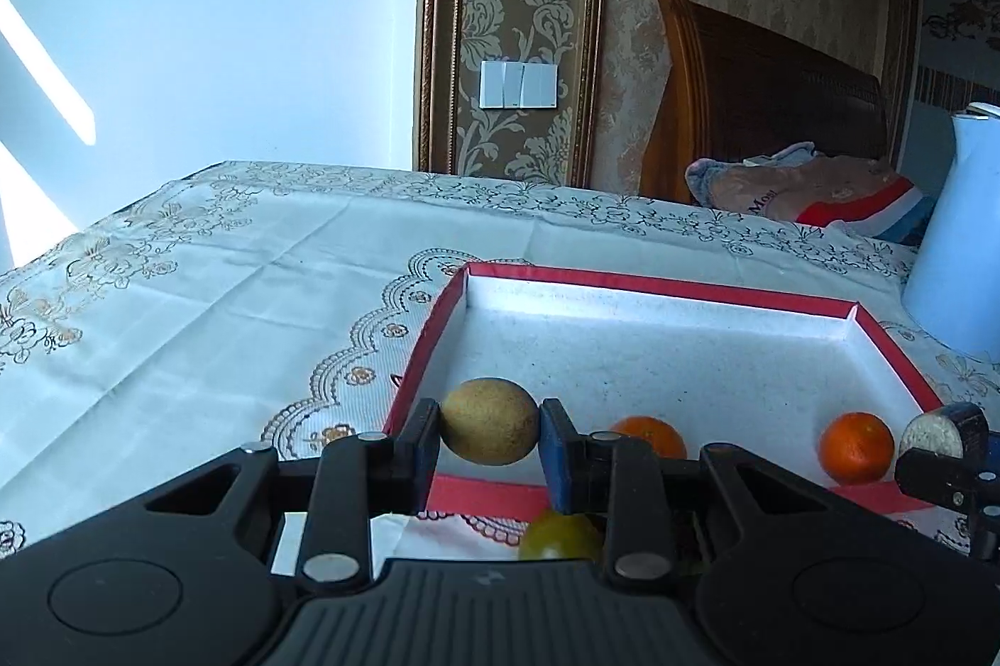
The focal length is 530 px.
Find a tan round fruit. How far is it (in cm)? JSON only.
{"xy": [487, 415], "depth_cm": 13.8}
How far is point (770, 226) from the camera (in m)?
0.61
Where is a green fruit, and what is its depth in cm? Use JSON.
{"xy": [551, 537], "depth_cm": 18.2}
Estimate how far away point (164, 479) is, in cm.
21.3
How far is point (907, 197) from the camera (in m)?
1.41
